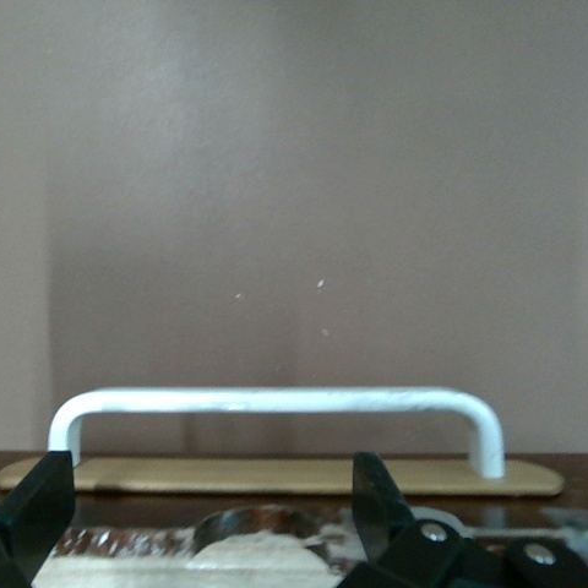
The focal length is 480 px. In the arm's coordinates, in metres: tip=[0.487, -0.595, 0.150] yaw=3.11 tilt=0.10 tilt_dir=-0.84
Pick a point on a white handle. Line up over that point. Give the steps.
White handle: at (488, 453)
Going straight down, the gripper lands at: (220, 456)
Gap right in the picture ≈ 0.106 m
Gap up in the picture ≈ -0.002 m
Picture right, in the arm's axes = (cos(yaw), sin(yaw)) = (cos(3.11), sin(3.11)) = (-1.000, 0.032)
Picture up, in the arm's axes = (-sin(yaw), cos(yaw)) = (-0.032, -1.000)
Move = gap right × picture right + gap up × picture up = 0.106 × (-1.000, 0.032) + (-0.002) × (-0.032, -1.000) = (-0.106, 0.005) m
New position = tip + move = (0.487, -0.595) + (-0.106, 0.005) = (0.381, -0.590) m
Distance to move = √((-0.106)² + 0.005²) = 0.106 m
Already lined up (within 0.02 m)? 0.106 ≥ 0.02, so no
